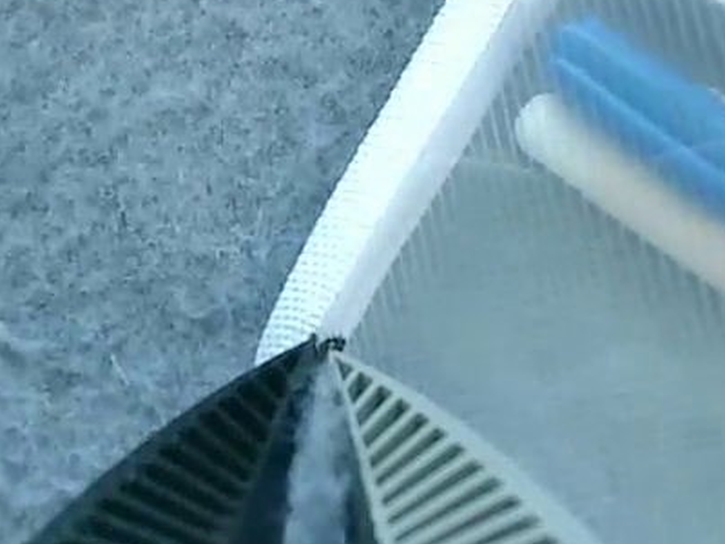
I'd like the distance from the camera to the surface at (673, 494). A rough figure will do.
5 in

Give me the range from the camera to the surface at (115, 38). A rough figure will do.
6 in

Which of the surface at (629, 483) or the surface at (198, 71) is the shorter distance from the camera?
the surface at (629, 483)

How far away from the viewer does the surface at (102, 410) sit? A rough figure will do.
6 in

